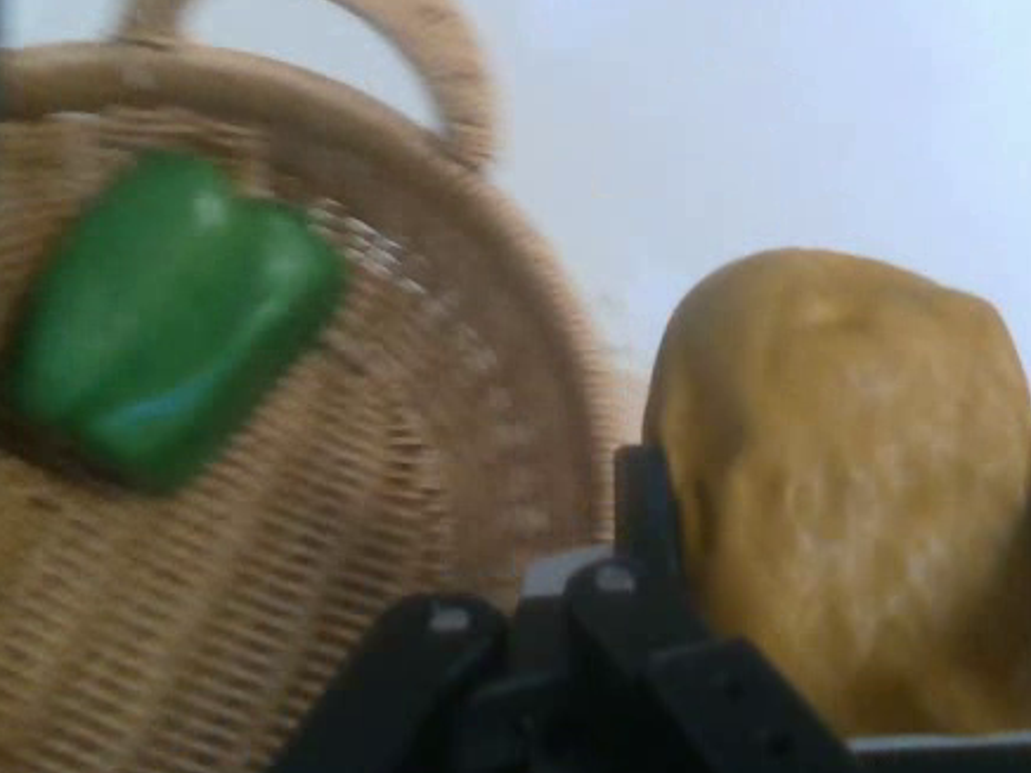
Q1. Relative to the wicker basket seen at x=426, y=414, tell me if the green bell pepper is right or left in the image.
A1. Left.

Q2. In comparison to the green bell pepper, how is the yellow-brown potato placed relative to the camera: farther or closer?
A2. Closer.

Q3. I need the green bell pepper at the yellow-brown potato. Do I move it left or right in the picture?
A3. Right.

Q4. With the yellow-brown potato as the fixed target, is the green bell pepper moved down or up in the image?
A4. Down.

